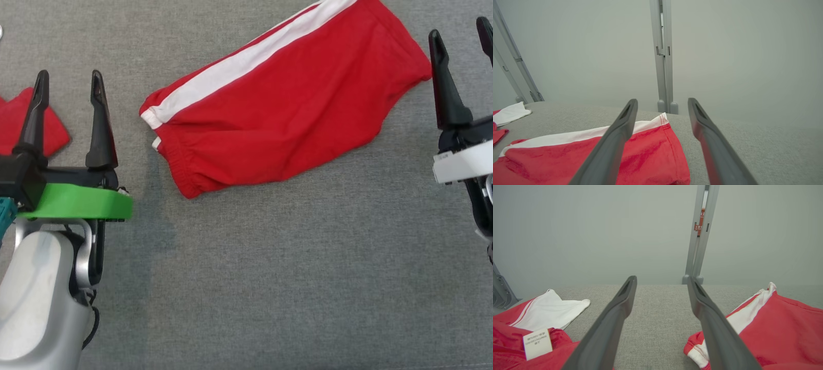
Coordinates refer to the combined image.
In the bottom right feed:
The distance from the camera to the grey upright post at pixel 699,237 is 563 millimeters.
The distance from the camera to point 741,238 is 563 millimeters.
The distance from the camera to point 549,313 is 221 millimeters.
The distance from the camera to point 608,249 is 583 millimeters.
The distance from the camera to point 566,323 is 217 millimeters.
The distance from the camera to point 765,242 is 571 millimeters.
